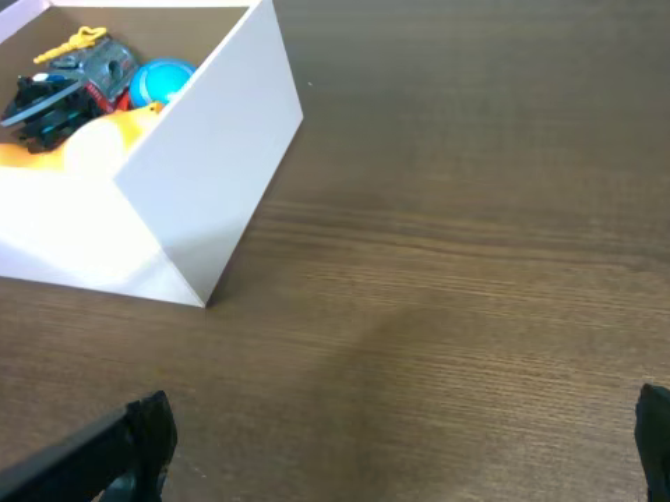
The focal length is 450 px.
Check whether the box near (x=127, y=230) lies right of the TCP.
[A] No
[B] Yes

A

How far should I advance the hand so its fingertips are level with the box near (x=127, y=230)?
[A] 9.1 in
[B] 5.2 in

B

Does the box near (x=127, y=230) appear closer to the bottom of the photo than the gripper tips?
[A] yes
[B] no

B

